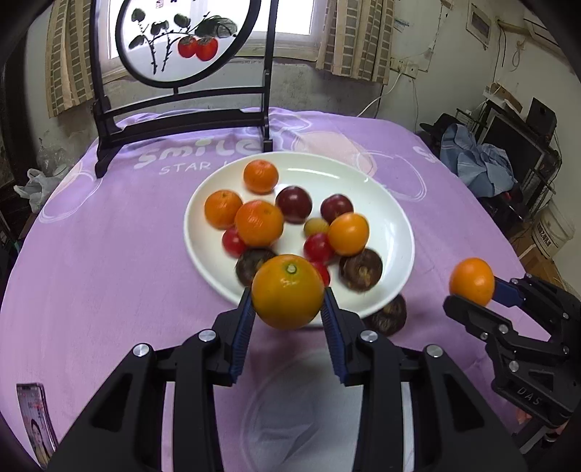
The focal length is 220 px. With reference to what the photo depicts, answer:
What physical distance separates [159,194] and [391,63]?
1202 millimetres

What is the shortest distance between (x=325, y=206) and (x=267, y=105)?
0.253m

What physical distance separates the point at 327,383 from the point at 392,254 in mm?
155

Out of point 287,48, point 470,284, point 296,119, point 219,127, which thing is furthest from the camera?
point 287,48

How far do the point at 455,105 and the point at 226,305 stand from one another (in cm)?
163.1

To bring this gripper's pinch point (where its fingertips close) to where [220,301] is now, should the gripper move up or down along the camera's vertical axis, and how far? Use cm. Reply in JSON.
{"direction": "down", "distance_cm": 2.3}

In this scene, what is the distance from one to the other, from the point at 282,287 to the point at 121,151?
506mm

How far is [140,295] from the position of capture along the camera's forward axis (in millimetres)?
185

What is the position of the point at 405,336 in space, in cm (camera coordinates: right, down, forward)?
(11.9, 9.8, 18.6)

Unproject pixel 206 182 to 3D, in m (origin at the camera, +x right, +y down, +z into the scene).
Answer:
(-0.099, -0.069, 0.254)

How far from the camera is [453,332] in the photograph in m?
0.186

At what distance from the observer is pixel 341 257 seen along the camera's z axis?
0.209m

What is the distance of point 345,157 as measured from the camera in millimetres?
375

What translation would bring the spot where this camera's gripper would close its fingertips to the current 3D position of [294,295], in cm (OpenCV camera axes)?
(0.3, -1.0, -3.5)

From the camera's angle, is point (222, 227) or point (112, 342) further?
point (222, 227)

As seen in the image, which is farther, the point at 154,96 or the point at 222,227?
the point at 154,96

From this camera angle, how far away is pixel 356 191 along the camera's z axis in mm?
306

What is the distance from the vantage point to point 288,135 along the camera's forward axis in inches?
16.69

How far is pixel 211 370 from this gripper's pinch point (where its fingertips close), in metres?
0.072

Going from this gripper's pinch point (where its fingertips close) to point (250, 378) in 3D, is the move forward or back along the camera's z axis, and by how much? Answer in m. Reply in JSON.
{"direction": "forward", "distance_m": 0.024}

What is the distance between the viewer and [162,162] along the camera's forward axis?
325mm

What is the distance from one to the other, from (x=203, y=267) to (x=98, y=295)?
13.9 centimetres

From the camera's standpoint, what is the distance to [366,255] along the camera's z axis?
0.196m

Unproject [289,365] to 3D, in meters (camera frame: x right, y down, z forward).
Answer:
(0.002, 0.105, 0.165)

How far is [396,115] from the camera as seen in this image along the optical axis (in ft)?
3.302

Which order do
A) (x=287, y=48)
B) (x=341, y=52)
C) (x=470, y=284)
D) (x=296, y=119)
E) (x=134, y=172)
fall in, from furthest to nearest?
(x=287, y=48) → (x=341, y=52) → (x=296, y=119) → (x=134, y=172) → (x=470, y=284)

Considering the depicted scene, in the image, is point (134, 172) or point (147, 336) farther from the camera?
point (134, 172)
